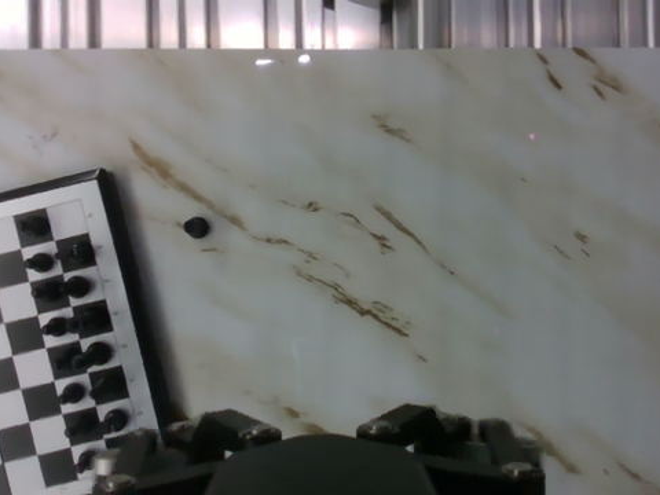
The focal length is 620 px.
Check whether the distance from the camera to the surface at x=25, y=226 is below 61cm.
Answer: Yes
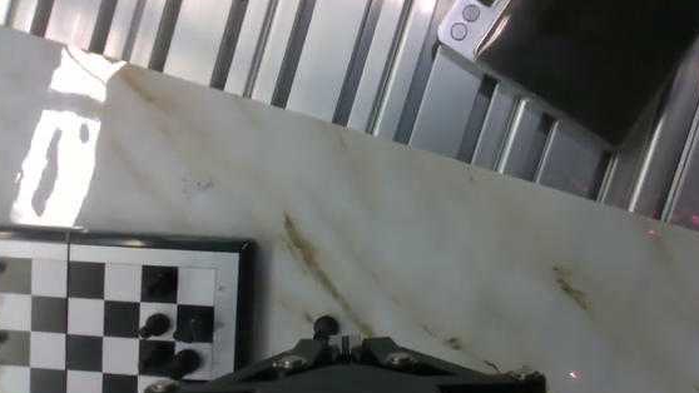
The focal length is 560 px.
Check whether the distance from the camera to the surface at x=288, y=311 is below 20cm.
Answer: No
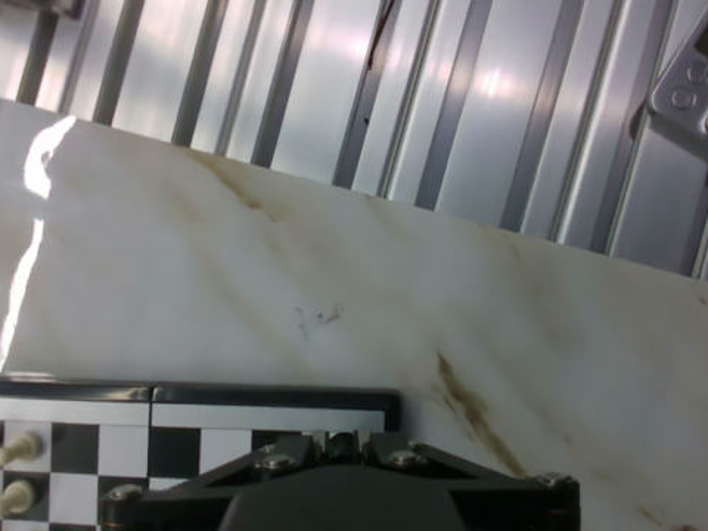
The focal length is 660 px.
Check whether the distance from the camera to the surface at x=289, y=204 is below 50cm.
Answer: Yes
